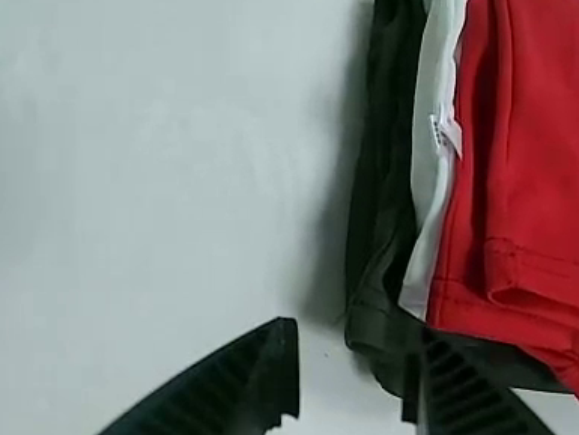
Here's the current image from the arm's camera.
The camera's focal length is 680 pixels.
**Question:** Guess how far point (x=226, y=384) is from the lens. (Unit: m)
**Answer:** Looks like 0.113 m.

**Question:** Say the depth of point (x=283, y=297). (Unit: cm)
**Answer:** Point (x=283, y=297) sits about 28.0 cm away.

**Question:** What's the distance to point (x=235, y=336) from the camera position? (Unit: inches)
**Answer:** It's 10.7 in away.

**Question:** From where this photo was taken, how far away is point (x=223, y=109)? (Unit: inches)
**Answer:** It's about 11.4 in away.

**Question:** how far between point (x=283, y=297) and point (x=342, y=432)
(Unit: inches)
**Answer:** Close to 2.4 in.

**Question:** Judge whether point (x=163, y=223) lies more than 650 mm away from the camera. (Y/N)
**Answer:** N

